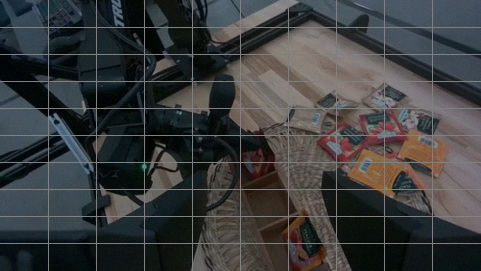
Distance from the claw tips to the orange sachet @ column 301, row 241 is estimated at 26.6 cm.
